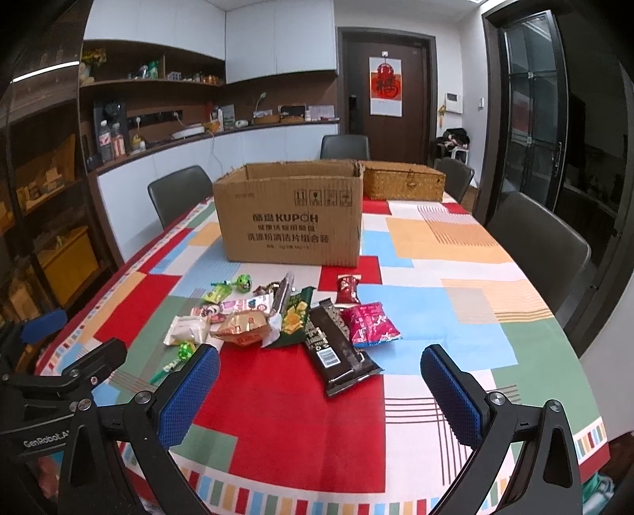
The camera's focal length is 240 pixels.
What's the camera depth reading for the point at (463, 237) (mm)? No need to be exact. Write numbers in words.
Four hundred eighty-five millimetres

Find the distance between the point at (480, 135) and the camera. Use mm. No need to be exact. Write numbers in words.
One thousand five hundred four millimetres

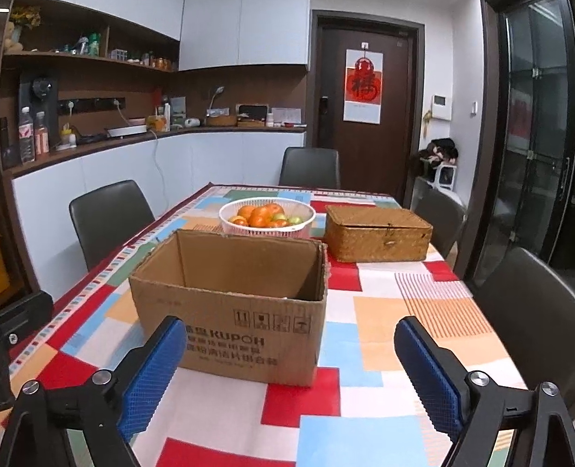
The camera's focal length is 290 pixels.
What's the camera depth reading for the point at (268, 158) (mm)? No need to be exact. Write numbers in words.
Two thousand fifty-five millimetres

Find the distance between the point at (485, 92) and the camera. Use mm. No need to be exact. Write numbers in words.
One thousand three hundred ninety-one millimetres

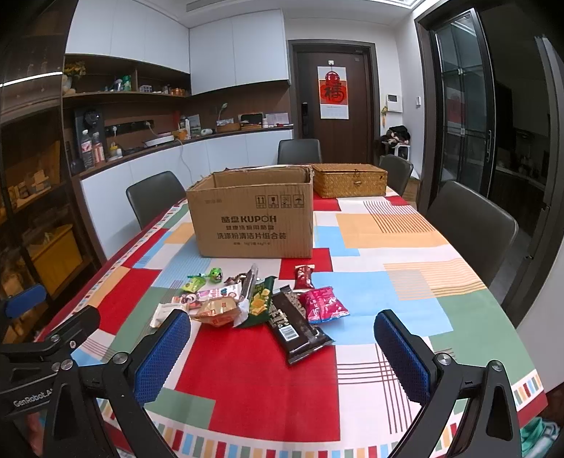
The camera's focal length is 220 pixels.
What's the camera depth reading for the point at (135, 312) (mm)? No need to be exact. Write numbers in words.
Three hundred four millimetres

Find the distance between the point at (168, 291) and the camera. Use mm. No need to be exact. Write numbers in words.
Three hundred fifty-six millimetres

